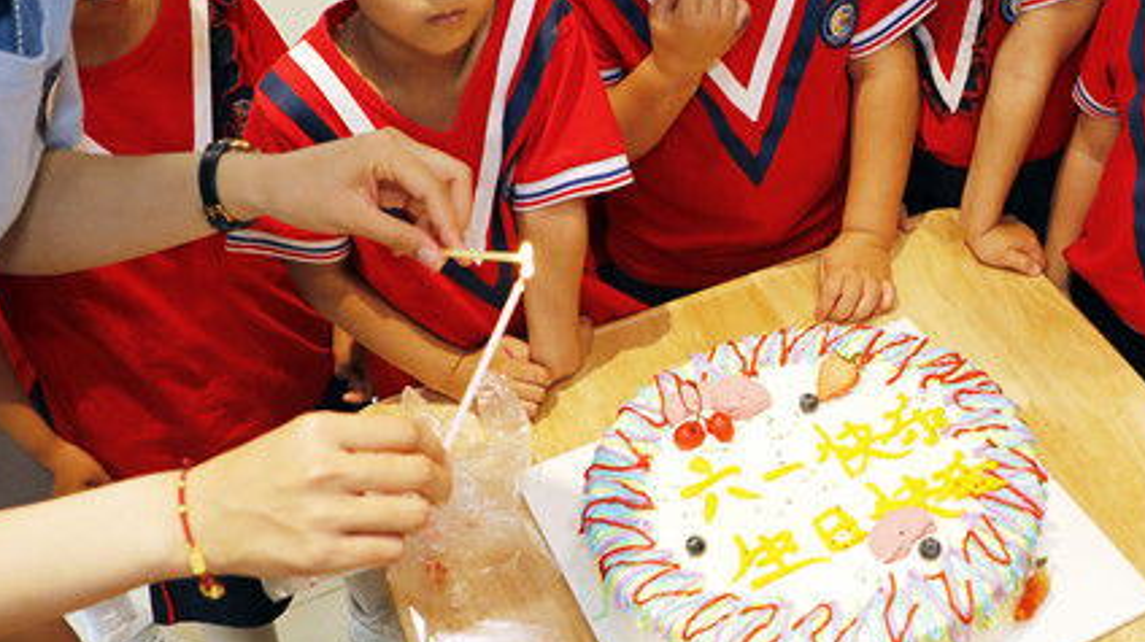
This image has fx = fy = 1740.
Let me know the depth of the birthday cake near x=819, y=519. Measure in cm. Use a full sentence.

The camera sees the birthday cake near x=819, y=519 at a depth of 109.7 cm.

